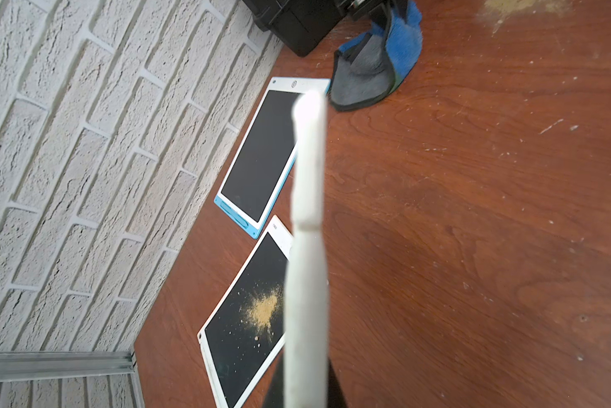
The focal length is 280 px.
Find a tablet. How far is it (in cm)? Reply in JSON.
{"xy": [263, 160], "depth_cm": 53.0}
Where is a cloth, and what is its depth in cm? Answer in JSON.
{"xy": [376, 58], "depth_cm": 39.9}
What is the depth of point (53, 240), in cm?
54.3
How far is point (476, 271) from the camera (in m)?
0.253
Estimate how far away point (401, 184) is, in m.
0.325
